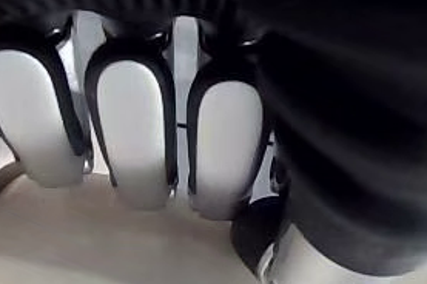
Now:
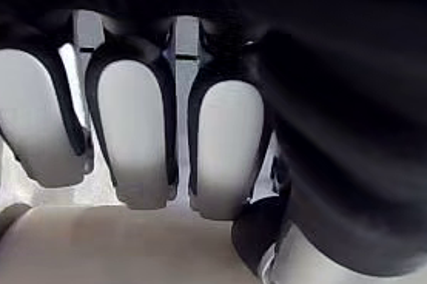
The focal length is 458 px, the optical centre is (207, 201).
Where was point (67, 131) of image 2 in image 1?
on the gripper
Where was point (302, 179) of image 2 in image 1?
on the gripper
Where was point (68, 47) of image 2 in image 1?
on the gripper
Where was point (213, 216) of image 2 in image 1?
on the gripper
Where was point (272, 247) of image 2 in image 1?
on the gripper
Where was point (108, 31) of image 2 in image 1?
on the gripper
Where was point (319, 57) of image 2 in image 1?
on the gripper
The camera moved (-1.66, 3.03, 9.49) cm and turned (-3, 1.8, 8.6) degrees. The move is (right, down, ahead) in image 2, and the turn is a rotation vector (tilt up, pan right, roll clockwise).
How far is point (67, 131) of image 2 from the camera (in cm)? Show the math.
Match in image 1: it moves with the camera, so can't triangulate
Depth by eye: about 10.2 cm
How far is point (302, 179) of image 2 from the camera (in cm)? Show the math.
Match in image 1: it moves with the camera, so can't triangulate
Depth by eye: about 7.0 cm
